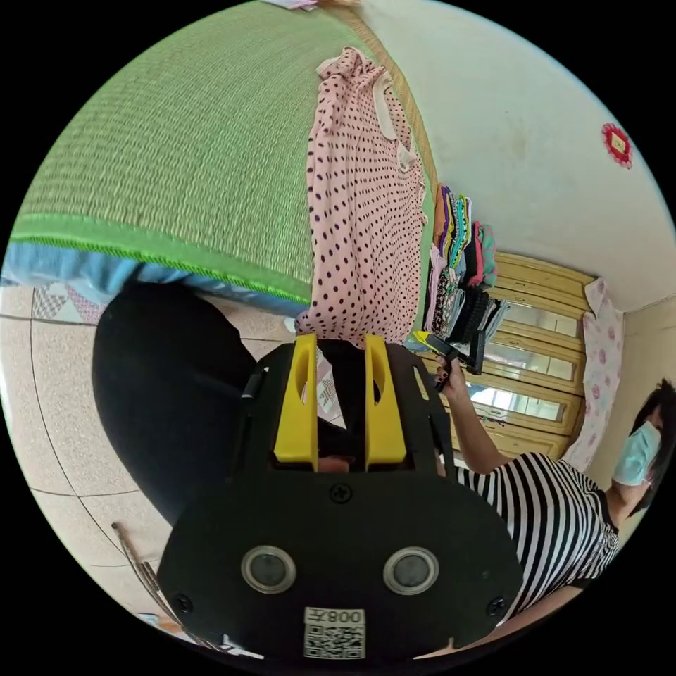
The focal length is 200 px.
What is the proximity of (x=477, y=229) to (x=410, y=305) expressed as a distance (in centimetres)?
131.7

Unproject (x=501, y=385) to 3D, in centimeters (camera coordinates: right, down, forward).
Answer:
(154.6, 40.3, 152.2)

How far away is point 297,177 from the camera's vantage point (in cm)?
18.6

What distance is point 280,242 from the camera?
0.19m

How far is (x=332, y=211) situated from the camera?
0.24 metres

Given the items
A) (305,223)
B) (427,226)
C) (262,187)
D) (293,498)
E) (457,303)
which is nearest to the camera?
(293,498)

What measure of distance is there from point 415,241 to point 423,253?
0.29 m

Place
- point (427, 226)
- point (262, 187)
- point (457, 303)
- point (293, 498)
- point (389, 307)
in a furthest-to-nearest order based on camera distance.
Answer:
point (457, 303)
point (427, 226)
point (389, 307)
point (262, 187)
point (293, 498)

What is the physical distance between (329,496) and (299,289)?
0.22 metres

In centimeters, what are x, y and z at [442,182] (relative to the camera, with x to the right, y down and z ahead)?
(69.9, -112.4, 99.1)

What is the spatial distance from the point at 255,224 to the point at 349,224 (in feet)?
0.51

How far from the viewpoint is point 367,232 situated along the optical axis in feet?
1.04

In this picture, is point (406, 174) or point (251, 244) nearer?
point (251, 244)

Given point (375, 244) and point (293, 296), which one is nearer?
point (293, 296)

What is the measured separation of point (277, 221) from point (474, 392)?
2088 millimetres

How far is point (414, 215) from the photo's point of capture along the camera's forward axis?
554mm

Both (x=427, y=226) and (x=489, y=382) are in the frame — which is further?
(x=489, y=382)

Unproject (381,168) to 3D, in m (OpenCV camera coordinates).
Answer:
(0.086, -0.383, 0.327)

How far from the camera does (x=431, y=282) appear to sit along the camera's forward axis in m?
0.98

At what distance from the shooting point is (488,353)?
1.60 metres

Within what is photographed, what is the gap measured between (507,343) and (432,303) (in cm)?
123.8

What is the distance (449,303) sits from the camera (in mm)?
995

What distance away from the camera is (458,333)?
137.2cm
